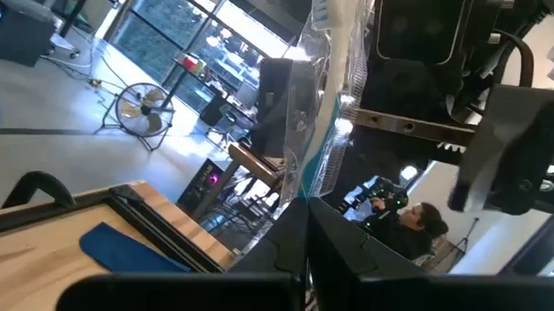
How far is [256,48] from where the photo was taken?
4389 millimetres

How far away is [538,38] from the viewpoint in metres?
2.707

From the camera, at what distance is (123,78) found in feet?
13.852

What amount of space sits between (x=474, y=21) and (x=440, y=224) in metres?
1.961

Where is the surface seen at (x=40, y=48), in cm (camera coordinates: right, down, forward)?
(-235.9, -107.6, 303.3)

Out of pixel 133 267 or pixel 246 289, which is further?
pixel 133 267

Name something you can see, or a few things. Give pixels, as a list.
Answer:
- clear wrapper (320,94)

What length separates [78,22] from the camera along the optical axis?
411.2 centimetres

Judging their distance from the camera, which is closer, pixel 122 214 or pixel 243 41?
pixel 122 214

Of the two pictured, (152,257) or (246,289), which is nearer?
(246,289)

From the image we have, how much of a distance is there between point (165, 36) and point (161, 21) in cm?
24.5

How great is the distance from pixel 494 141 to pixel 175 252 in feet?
2.130

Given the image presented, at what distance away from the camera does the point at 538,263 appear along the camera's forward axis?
1.701ft

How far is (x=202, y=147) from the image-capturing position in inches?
166.84

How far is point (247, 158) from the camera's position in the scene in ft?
6.352

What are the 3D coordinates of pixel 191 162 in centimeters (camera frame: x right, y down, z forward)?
(-100.6, 7.7, 359.2)

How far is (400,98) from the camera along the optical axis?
175mm

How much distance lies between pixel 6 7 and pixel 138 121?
1394 mm
